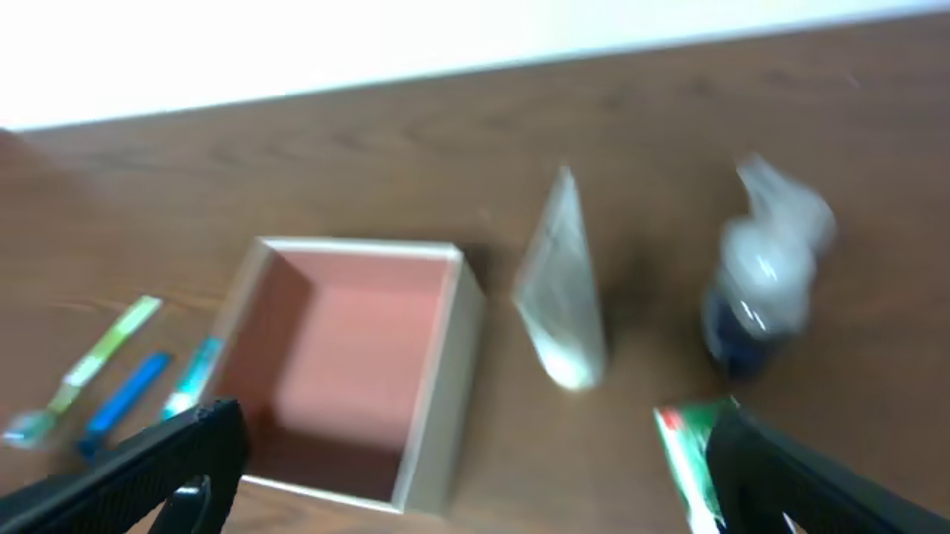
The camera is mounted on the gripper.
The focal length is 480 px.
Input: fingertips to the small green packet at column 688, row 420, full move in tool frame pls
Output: right by 152 mm, down by 169 mm, forward by 191 mm
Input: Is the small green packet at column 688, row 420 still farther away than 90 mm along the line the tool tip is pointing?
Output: yes
